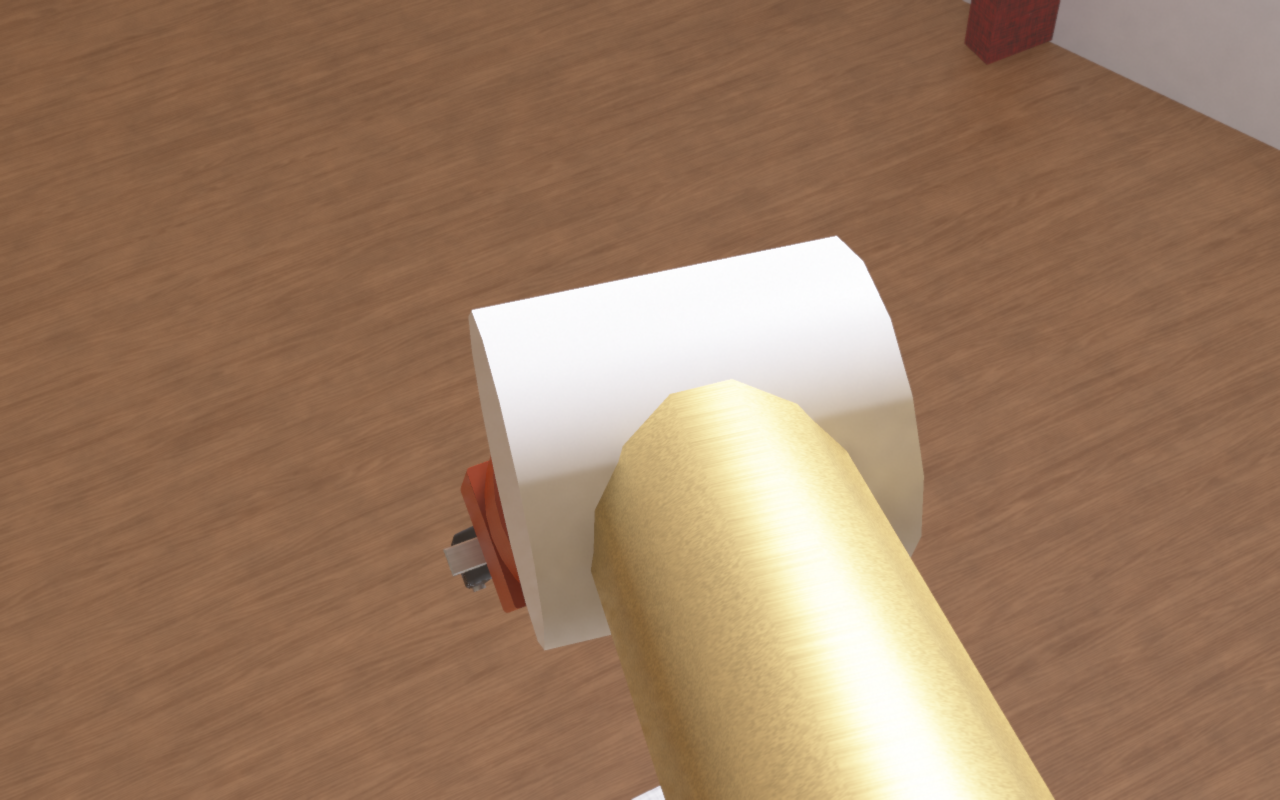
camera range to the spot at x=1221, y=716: 1.79 m
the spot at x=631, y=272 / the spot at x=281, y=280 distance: 0.47 m
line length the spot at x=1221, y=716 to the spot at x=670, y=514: 1.66 m
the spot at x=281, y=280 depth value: 2.23 m
